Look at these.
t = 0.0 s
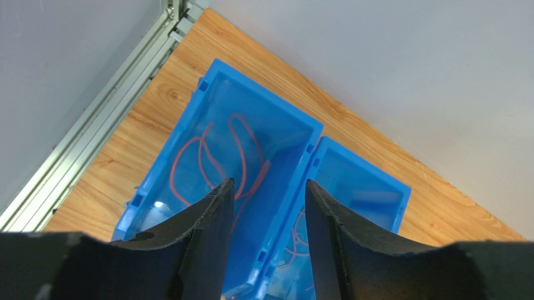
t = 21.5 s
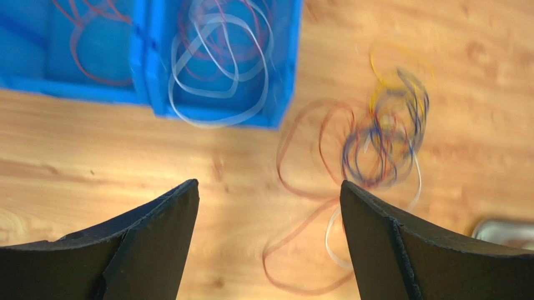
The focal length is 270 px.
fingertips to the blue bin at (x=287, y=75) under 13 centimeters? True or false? false
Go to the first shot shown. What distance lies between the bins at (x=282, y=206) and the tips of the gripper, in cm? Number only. 16
